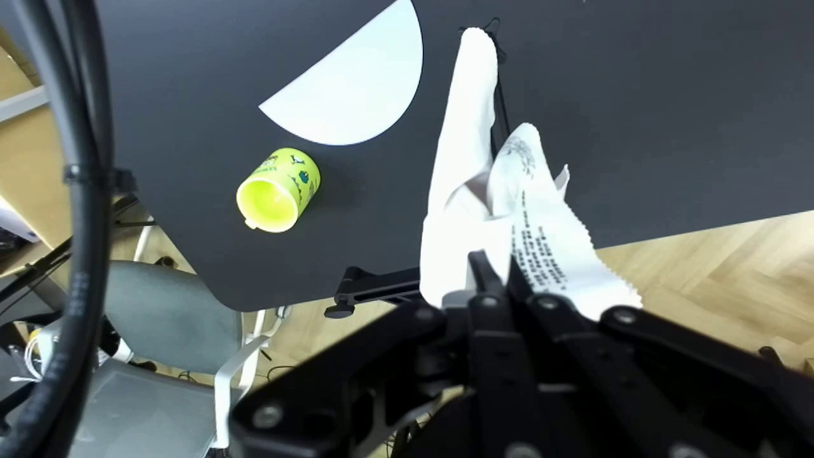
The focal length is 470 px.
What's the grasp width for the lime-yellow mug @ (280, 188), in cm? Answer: ~8.6 centimeters
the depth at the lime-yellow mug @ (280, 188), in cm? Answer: ~61.7 centimeters
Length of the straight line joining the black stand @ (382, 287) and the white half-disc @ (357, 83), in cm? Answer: ~26.8 centimeters
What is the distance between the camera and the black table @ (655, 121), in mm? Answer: ~570 millimeters
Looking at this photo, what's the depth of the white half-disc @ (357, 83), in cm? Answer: ~60.8 centimeters
